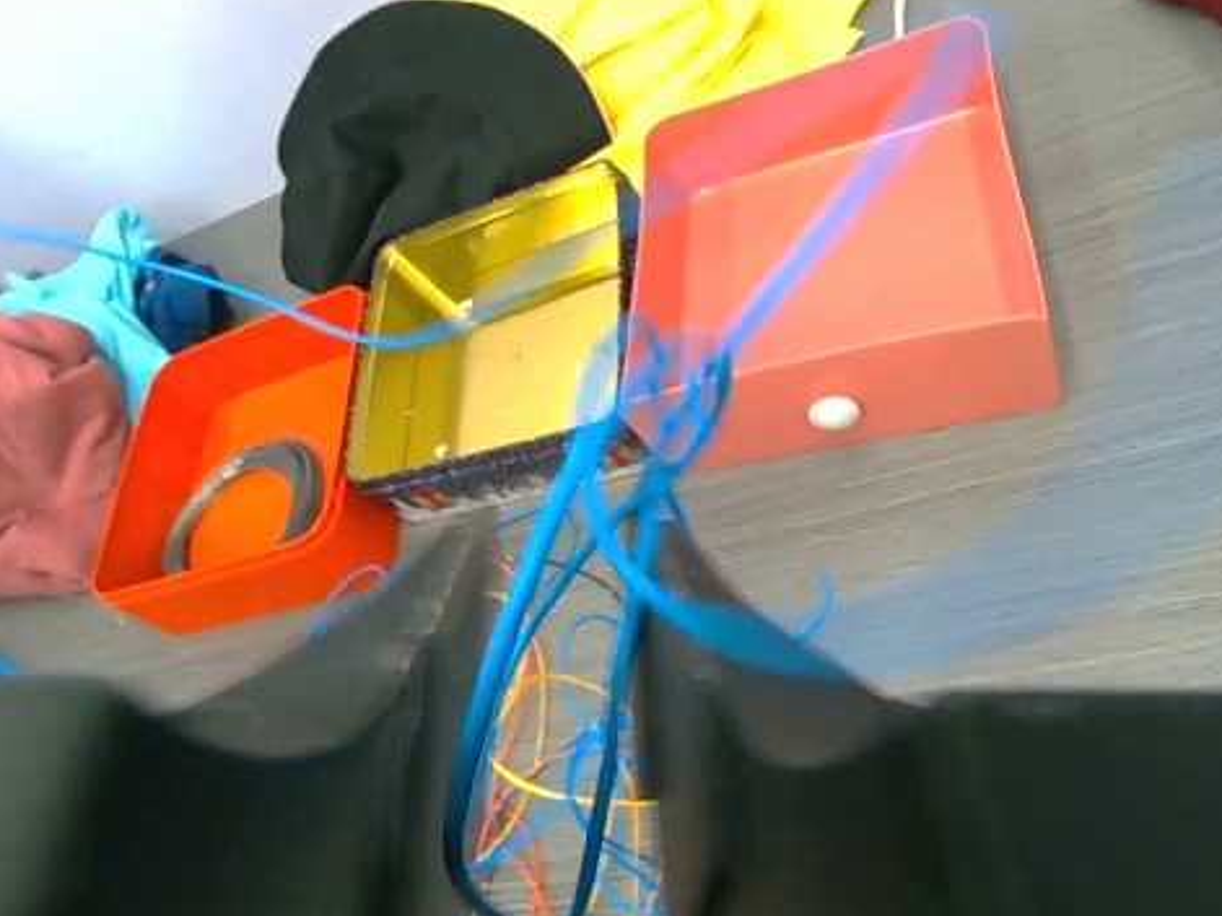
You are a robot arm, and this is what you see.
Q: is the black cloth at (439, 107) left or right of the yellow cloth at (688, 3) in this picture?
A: left
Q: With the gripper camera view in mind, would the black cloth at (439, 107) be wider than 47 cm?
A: nope
